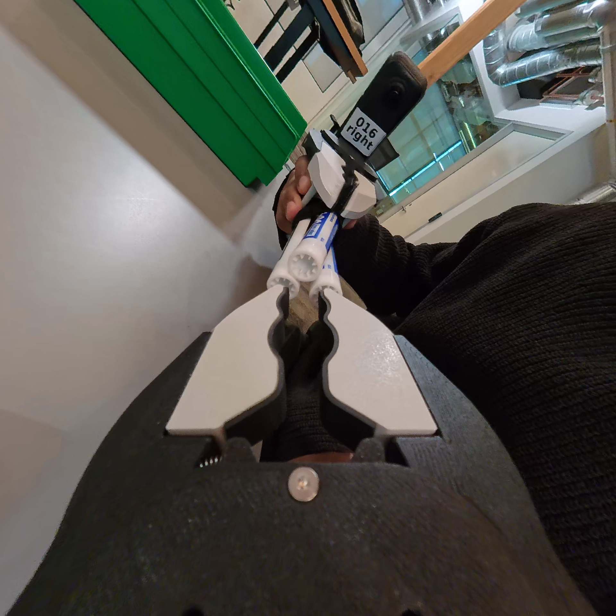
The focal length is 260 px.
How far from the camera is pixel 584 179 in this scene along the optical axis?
254.0 centimetres

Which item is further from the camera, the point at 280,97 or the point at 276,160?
the point at 280,97

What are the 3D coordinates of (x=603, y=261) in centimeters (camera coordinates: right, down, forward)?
(24.5, -3.8, 21.4)

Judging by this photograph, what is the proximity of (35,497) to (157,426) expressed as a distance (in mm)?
88

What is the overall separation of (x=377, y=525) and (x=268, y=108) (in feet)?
1.270

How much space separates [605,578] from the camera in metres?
0.141

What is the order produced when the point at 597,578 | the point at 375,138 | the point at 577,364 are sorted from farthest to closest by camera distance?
1. the point at 375,138
2. the point at 577,364
3. the point at 597,578

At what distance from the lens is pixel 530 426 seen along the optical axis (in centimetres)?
18.4

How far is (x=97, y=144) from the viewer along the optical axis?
0.207 m

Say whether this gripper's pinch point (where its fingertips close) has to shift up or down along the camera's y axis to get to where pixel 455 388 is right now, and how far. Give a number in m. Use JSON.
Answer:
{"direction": "down", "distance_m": 0.032}

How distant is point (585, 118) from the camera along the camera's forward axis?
2385mm

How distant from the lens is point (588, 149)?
7.915 feet

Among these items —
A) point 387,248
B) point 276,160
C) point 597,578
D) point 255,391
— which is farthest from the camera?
point 387,248

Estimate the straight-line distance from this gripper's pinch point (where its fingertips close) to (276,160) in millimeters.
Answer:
281

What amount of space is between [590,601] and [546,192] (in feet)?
11.921

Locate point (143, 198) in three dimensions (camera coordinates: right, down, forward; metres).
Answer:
(-0.138, -0.092, 0.217)

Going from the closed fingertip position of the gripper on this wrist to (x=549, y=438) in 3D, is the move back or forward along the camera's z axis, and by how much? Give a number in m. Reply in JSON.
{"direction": "forward", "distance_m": 0.030}

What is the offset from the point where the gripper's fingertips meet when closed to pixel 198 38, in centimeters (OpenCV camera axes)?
(-11.7, -28.0, 13.3)

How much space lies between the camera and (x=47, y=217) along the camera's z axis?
0.499 ft

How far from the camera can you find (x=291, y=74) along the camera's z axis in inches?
191.75

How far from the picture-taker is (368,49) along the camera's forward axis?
4.732m

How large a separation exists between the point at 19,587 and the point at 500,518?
15.0cm

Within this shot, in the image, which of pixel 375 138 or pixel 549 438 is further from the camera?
pixel 375 138

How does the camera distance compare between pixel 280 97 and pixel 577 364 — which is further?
pixel 280 97

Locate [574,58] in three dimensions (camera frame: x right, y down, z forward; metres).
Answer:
(2.363, -2.213, 2.292)

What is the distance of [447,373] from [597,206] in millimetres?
232

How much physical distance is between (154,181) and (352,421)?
0.894 ft
